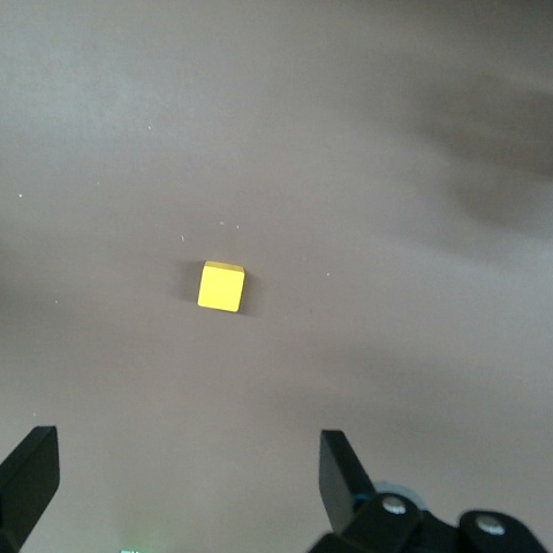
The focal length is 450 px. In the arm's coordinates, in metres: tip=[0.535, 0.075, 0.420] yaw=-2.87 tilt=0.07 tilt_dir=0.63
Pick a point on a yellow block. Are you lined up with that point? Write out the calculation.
Yellow block: at (221, 285)
Spot straight below the gripper: (231, 283)
Error right in the image ~ -0.013 m
Error up in the image ~ -0.002 m
Image right, in the arm's axes = (cos(yaw), sin(yaw)) = (cos(-2.87), sin(-2.87)) = (-0.963, -0.268)
Image up, in the arm's axes = (-sin(yaw), cos(yaw)) = (0.268, -0.963)
Move = error right * image right + error up * image up = -0.013 * (-0.963, -0.268) + (-0.002) * (0.268, -0.963) = (0.012, 0.005) m
Goal = tip + move = (0.535, 0.075) + (0.012, 0.005) = (0.547, 0.080) m
Length of the move = sqrt(0.012**2 + 0.005**2) = 0.013 m
Lined up (within 0.02 m)? 0.013 < 0.02, so yes
